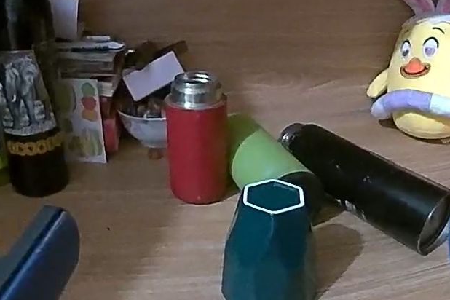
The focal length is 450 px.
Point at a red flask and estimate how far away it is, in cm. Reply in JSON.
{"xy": [198, 107], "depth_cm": 41.4}
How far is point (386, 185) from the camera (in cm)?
38.8
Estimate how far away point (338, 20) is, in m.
0.658
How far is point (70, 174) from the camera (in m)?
0.482
